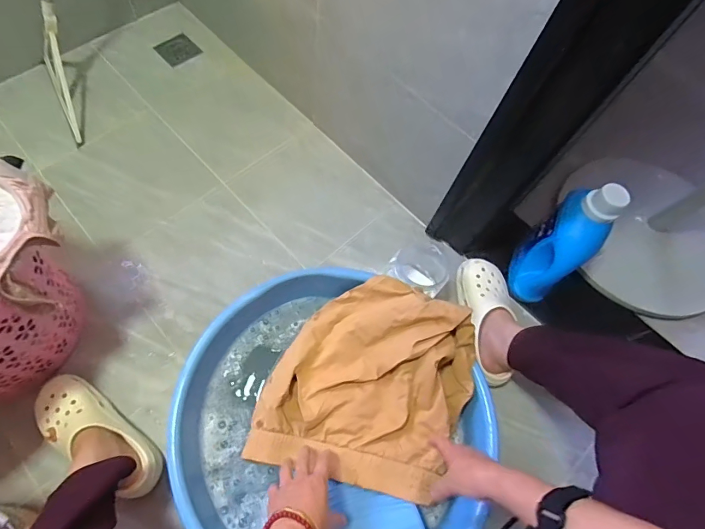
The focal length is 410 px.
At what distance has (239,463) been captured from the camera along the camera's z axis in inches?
24.74

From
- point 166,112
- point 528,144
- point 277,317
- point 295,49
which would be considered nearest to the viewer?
point 528,144

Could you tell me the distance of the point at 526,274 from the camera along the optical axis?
818 millimetres

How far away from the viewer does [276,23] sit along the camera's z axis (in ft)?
2.915

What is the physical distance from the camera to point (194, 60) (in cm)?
107.3

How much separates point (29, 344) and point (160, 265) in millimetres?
285

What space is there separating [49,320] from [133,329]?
0.533ft

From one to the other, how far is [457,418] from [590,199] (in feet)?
1.378

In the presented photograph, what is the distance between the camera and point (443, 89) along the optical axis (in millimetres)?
677

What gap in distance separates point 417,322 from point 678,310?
0.757 metres

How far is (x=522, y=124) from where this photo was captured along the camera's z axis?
608 millimetres

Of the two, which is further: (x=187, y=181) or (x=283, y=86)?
(x=283, y=86)

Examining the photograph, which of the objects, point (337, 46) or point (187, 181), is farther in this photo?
point (187, 181)

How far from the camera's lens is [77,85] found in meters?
0.996

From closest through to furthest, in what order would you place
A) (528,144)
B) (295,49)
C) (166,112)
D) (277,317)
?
(528,144) < (277,317) < (295,49) < (166,112)

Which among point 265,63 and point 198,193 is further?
point 265,63

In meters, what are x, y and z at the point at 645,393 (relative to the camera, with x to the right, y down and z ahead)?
(0.326, 0.145, 0.489)

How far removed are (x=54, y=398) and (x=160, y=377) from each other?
0.552 ft

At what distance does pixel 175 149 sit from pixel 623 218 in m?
1.051

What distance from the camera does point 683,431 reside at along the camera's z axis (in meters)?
0.445

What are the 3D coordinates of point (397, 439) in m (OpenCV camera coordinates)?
(0.065, 0.260, 0.617)

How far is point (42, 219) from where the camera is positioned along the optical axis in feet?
1.676

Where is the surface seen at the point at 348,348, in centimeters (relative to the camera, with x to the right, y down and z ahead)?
(-0.8, 13.4, 65.4)
